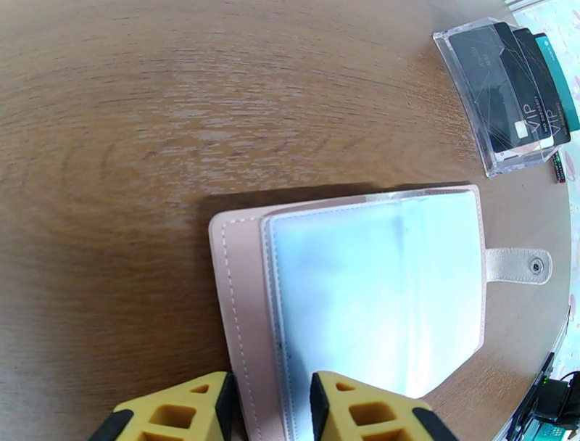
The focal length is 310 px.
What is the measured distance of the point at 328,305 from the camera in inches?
3.78

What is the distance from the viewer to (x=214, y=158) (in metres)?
0.089

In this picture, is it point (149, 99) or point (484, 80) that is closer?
point (149, 99)

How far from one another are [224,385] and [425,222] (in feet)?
0.331

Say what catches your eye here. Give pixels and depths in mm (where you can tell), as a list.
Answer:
- card holder [348,290]: 100 mm
- credit cards [522,101]

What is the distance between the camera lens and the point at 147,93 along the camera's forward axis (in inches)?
3.14

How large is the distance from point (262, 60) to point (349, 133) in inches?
1.67

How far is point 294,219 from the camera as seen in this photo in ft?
0.306

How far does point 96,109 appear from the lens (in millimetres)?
73

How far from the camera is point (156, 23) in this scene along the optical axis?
0.261ft

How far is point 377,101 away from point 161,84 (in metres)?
0.087

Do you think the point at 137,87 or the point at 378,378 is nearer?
the point at 137,87

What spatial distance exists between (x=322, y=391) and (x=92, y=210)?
0.081m

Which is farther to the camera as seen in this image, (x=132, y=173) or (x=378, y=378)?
(x=378, y=378)

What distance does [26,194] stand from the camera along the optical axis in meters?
0.064

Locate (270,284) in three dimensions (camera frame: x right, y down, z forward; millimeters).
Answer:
(-2, 17, 89)

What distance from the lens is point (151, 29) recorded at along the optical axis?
0.079 meters

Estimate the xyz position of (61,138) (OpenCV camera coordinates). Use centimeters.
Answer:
(-6.4, -2.6, 6.9)
